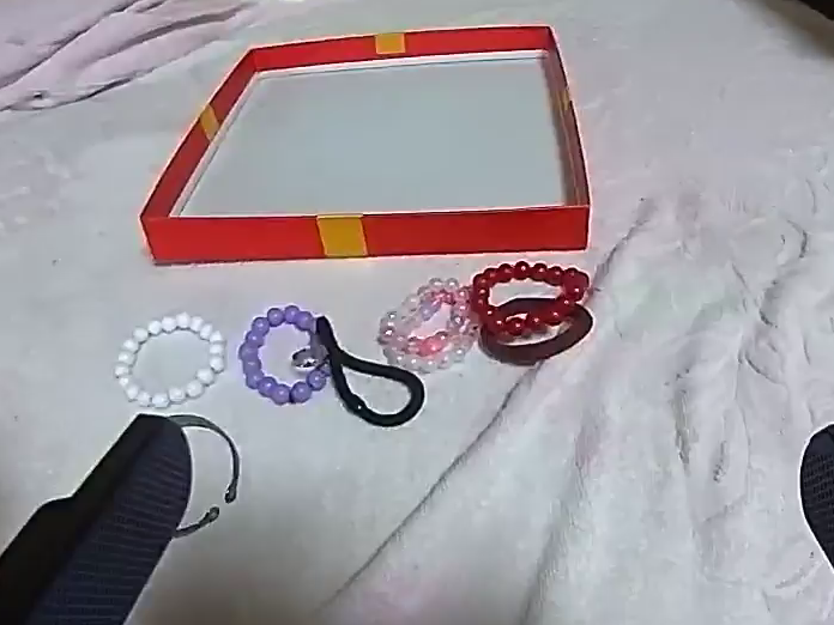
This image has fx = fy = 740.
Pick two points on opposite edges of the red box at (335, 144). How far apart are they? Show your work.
Actual size ≈ 28.1 cm
Edge pixels: (177, 149), (579, 138)
Size in the image = √((579 − 177)² + (149 − 138)²) = 402 px
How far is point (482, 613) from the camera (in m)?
0.251
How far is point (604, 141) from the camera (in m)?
0.510
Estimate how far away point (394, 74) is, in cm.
60.1
